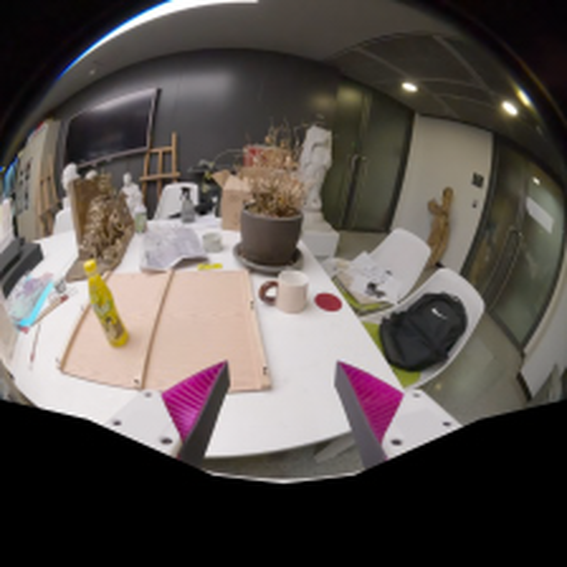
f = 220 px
- Checking: how far is the yellow bottle seen at (107,305) from my camera right now?
- That's 14.3 inches.
- Quick one: the small white cup seen at (294,294) nearer the lens than the white table seen at (284,355)? Return a boolean.
- False
- Is the tan mat seen at (148,330) further back in the scene than the large potted plant seen at (269,234)? Return a boolean.
- False
- Depth of the black bag seen at (423,330) from the viewer?
- The depth is 32.8 inches.
- Can you tell how far the point at (340,322) is from the camera?
- I'd say 24.6 inches.
- For the point at (368,140) and the point at (320,267), whose distance to the camera is larger?
- The point at (368,140) is further away.
